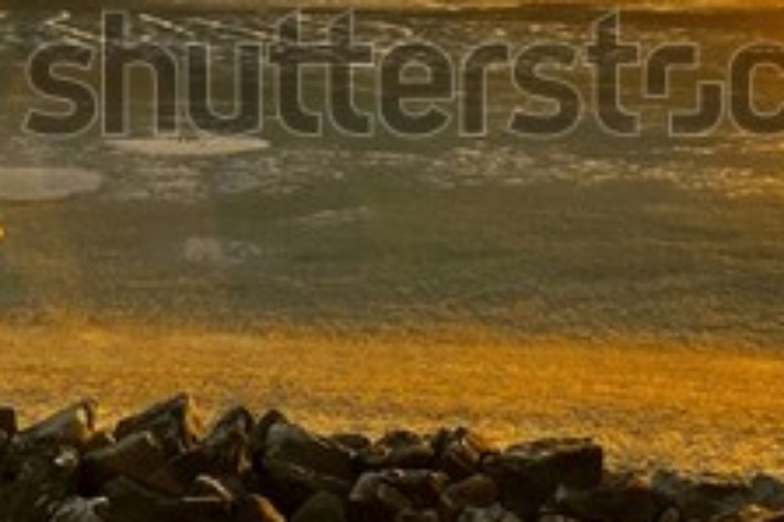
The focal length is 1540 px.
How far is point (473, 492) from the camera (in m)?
6.04
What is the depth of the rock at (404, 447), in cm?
641.4
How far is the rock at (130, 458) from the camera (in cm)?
607.8
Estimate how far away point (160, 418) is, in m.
6.57
